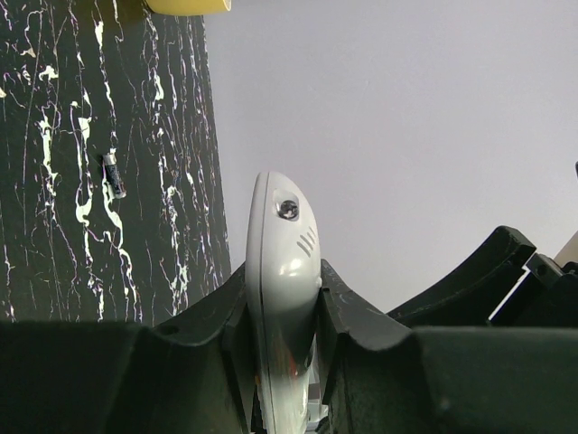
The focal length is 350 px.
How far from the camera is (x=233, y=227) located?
76.7 cm

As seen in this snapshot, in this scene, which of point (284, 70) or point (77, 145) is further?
point (284, 70)

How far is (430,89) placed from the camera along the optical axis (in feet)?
2.459

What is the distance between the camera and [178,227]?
48.3 centimetres

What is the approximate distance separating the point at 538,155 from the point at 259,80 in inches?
24.33

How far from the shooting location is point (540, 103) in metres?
0.729

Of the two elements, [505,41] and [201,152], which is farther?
[505,41]

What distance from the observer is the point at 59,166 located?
26.9 cm

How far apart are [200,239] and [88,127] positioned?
0.285 metres

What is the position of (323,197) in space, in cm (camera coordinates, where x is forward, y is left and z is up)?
(77.4, -7.3, 5.0)

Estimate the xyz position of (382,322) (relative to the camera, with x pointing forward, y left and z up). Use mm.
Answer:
(79, -21, -23)

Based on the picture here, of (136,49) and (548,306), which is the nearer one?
(548,306)

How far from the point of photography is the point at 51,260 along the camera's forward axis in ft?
0.827

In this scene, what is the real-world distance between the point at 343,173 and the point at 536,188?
40.7cm

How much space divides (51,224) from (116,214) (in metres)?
0.086

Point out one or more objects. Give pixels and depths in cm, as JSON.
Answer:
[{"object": "remote control", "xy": [280, 226], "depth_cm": 9.7}]

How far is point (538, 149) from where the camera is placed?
73.2 centimetres

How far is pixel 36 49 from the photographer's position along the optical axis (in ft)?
0.853
